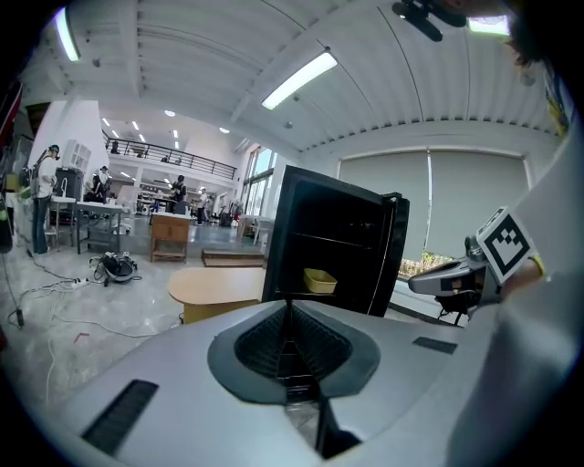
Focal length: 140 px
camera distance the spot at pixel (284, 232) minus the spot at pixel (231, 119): -1.8 meters.
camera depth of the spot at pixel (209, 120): 2.0 meters.
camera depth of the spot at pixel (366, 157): 2.2 meters.
